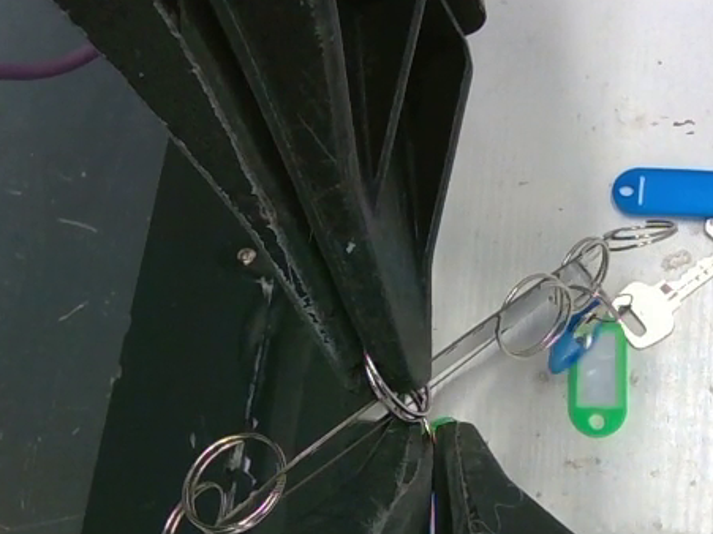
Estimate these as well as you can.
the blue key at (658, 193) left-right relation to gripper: right
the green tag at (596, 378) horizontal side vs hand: right
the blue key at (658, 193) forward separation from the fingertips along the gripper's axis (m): 0.151
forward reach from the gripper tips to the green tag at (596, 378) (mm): 87
